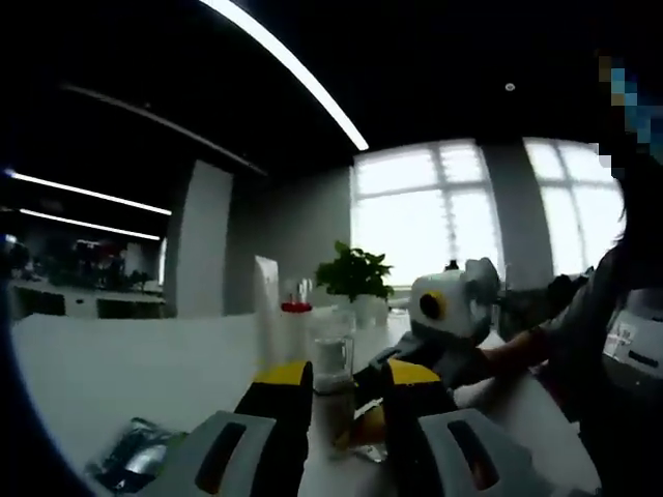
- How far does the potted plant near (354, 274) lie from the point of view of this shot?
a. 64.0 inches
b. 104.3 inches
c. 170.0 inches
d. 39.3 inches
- d
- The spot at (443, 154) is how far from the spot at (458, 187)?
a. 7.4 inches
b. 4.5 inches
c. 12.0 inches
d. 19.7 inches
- d
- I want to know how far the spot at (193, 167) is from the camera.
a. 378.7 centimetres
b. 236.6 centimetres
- b
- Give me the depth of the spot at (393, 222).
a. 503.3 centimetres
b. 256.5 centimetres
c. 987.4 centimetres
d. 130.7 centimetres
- b
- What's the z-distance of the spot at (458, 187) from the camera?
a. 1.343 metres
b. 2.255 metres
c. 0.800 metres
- b
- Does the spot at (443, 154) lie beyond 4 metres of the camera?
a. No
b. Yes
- a
